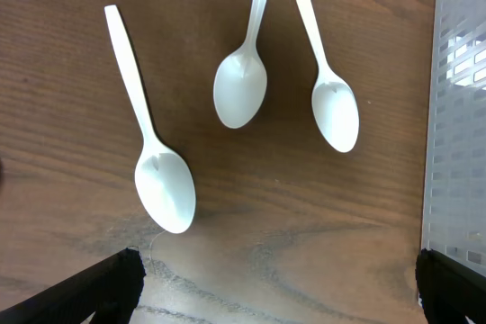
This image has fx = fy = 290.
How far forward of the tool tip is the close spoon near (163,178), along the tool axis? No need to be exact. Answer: 4 inches
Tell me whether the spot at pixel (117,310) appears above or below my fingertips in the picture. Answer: Below
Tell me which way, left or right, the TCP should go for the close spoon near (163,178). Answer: Left
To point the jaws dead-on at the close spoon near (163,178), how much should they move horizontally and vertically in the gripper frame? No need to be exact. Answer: 3 inches left, 1 inch down
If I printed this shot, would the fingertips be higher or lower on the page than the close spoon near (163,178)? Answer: Lower
